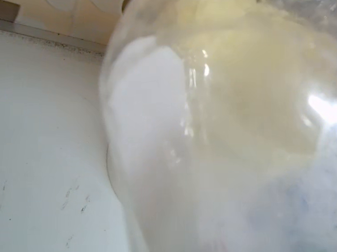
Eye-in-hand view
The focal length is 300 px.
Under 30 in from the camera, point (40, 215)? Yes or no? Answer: yes
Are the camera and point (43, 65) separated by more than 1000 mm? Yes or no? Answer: no
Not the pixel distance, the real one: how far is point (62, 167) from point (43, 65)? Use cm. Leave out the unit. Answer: 17.1
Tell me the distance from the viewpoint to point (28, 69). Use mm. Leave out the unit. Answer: 572
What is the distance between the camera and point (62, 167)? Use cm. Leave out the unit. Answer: 52.5
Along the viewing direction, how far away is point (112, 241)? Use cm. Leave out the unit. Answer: 50.5
